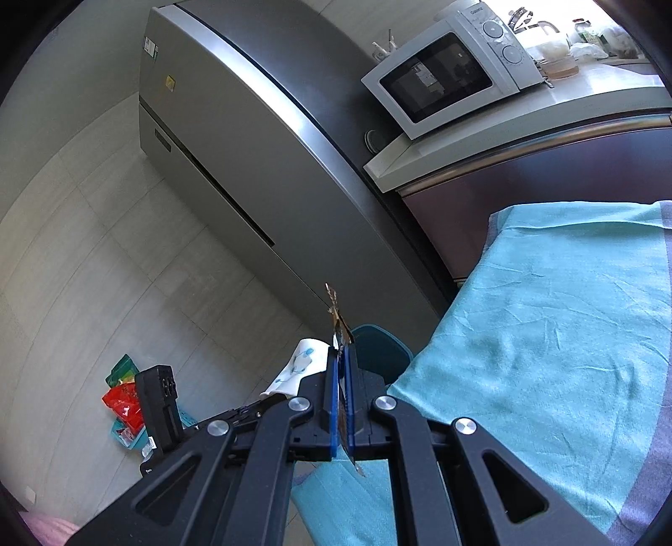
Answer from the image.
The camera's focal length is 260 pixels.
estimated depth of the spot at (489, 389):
162 mm
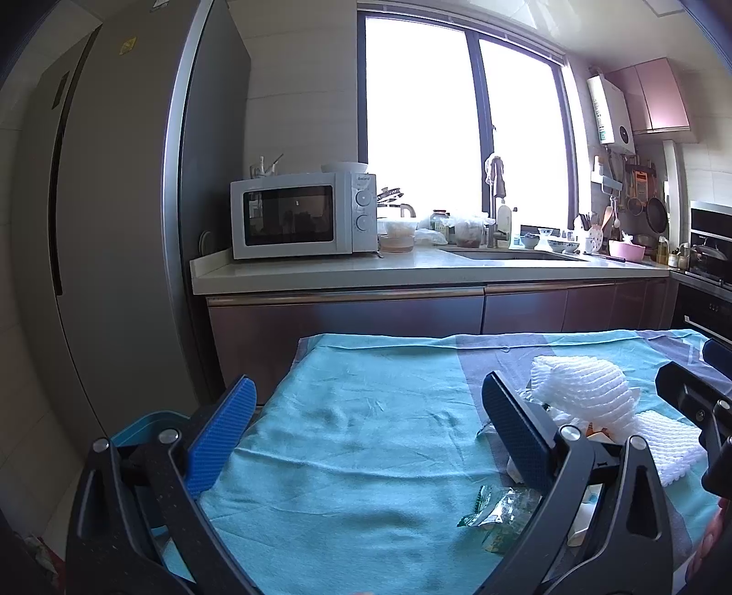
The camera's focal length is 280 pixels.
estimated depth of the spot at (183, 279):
573 mm
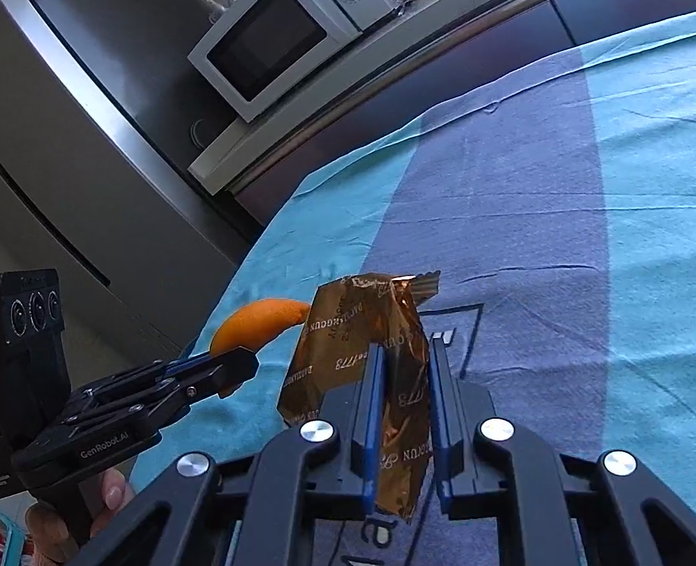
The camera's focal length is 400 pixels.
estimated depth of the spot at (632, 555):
38 mm
